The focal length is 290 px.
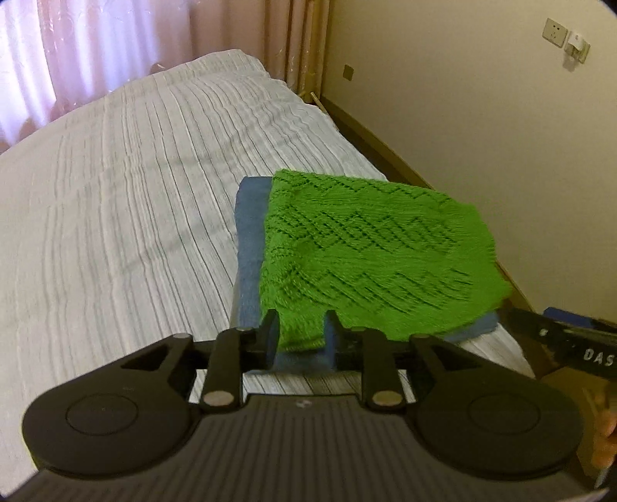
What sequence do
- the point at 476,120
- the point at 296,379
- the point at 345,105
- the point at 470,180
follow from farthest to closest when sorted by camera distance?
the point at 345,105
the point at 470,180
the point at 476,120
the point at 296,379

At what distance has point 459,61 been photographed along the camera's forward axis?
89.9cm

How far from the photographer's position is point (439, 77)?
1.039 metres

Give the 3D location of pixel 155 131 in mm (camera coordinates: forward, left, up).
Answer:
(533, 331, 258)

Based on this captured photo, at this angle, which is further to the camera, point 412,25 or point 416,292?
point 412,25

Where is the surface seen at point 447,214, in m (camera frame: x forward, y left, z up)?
(0.339, -0.186, 0.043)

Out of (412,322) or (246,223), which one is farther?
(246,223)

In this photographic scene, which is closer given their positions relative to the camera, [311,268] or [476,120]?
[311,268]

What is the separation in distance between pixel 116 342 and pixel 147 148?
0.395m

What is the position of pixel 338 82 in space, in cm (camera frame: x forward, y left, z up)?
(167.5, -22.0, 110.3)

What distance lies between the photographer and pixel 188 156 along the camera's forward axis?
494 millimetres

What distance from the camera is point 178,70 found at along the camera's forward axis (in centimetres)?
71.8

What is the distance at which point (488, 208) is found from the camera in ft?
3.688

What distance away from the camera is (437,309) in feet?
0.921

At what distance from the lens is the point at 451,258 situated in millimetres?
313

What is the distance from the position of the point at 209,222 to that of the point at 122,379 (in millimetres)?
392

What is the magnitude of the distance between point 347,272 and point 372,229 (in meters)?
0.067

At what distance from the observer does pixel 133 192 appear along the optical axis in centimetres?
44.5

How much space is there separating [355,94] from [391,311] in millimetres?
1683

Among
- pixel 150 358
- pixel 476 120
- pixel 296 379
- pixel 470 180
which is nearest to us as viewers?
pixel 150 358

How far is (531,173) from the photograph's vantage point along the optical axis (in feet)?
2.791

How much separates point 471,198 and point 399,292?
46.61 inches

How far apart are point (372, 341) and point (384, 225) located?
24.4 cm
